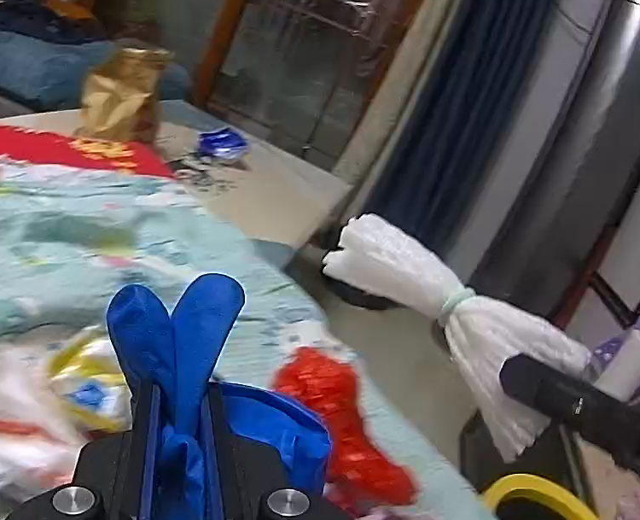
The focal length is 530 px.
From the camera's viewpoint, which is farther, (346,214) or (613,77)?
(346,214)

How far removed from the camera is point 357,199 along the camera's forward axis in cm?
224.2

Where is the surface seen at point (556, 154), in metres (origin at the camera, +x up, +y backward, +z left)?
(0.381, -1.806, -0.910)

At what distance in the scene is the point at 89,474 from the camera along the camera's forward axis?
7.7cm

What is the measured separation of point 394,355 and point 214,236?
139.8 cm

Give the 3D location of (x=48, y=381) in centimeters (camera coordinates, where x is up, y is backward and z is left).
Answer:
(-5.5, -20.8, 12.0)

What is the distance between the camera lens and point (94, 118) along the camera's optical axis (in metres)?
0.992

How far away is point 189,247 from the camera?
485 millimetres

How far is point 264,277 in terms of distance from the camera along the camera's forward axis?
496 mm

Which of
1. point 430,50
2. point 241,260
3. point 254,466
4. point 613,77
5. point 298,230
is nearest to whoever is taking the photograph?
point 254,466

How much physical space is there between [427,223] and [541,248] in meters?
0.533

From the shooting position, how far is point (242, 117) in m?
2.580

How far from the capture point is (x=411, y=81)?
6.688 ft

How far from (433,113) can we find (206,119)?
0.943 meters

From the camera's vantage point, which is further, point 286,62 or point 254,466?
point 286,62

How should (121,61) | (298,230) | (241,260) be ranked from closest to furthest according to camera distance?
(241,260) < (121,61) < (298,230)

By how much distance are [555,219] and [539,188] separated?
135 millimetres

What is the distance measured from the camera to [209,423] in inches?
3.82

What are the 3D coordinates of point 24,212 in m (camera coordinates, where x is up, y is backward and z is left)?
(0.039, -0.364, 0.230)

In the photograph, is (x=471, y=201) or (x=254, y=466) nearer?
(x=254, y=466)

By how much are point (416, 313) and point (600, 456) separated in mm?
1345

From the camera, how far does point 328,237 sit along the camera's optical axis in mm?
2265

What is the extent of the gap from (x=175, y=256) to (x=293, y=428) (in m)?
0.364
